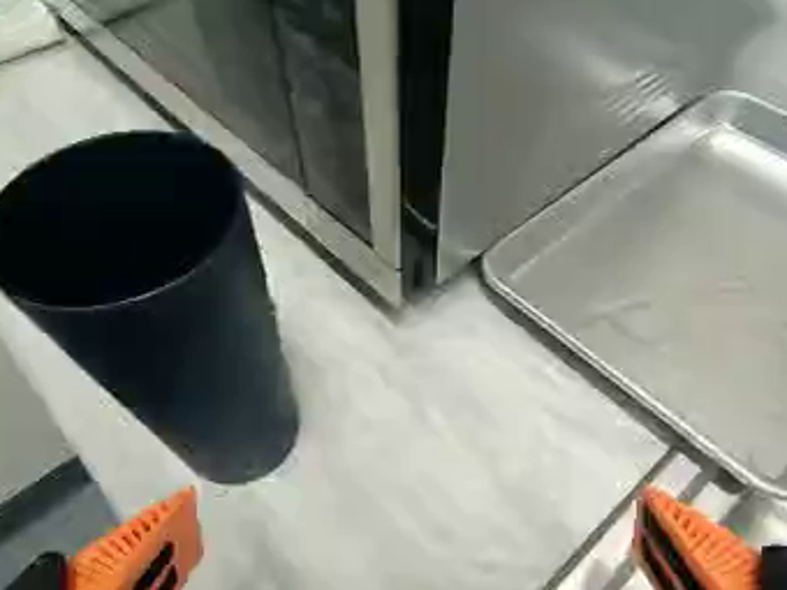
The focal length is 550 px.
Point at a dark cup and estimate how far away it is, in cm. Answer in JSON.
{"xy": [121, 241], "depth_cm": 23.7}
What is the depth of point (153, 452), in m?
0.321
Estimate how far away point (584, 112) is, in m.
0.339
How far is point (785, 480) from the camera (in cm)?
29.8
